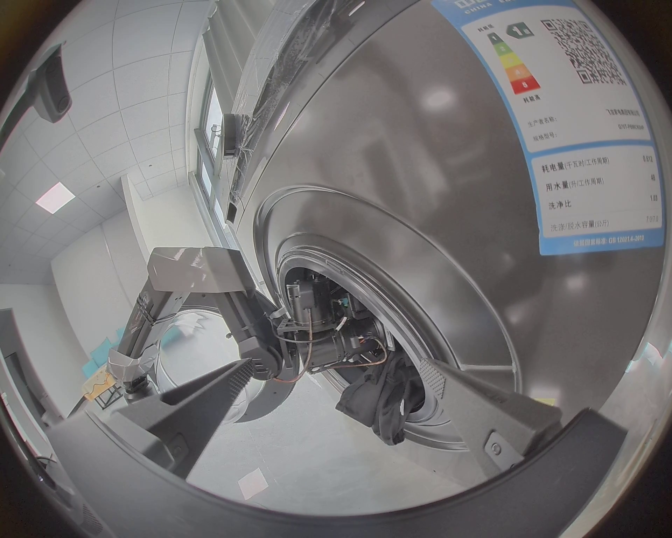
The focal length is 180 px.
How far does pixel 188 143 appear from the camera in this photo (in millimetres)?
2051

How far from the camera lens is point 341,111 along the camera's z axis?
77 millimetres

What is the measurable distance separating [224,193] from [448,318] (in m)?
0.409

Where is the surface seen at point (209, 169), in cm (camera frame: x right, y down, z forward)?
(-180.6, -142.5, 207.4)

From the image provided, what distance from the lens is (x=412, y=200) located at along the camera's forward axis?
7.9 cm

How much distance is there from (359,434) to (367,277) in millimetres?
646

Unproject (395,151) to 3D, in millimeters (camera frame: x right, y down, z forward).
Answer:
(27, -53, 72)

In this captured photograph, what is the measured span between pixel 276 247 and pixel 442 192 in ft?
0.776

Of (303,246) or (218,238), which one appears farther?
(218,238)

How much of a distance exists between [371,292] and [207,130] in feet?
10.513

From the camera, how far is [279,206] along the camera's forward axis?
0.601 feet

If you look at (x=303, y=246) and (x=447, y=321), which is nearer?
(x=447, y=321)

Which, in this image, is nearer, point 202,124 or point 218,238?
point 202,124

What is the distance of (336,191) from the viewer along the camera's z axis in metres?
0.113

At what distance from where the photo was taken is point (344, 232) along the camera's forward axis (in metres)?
0.135

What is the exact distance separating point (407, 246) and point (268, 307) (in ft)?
1.212

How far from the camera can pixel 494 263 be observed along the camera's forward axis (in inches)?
2.47

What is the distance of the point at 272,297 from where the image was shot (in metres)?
0.412

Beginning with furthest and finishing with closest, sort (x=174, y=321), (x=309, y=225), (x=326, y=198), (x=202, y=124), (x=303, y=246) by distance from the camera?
(x=202, y=124)
(x=174, y=321)
(x=303, y=246)
(x=309, y=225)
(x=326, y=198)

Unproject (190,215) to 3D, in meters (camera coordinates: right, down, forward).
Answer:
(-2.948, -1.077, 3.004)

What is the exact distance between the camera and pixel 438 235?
78 millimetres

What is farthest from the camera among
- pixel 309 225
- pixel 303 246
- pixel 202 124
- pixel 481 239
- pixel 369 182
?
pixel 202 124

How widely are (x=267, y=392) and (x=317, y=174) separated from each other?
0.506 metres
